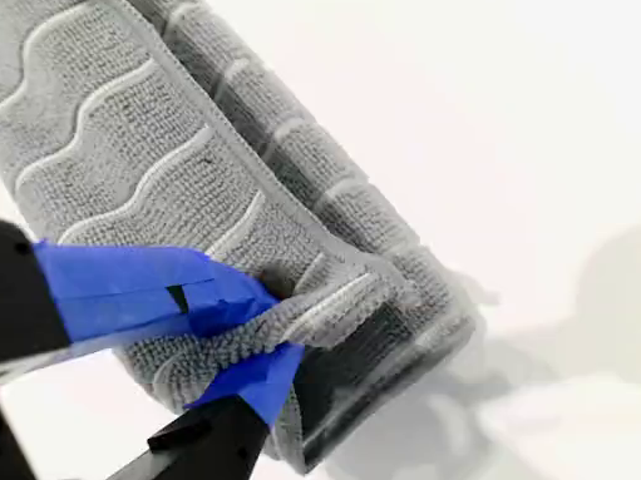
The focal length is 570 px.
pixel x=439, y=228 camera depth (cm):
18
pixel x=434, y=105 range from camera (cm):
17
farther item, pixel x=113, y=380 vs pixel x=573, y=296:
pixel x=113, y=380
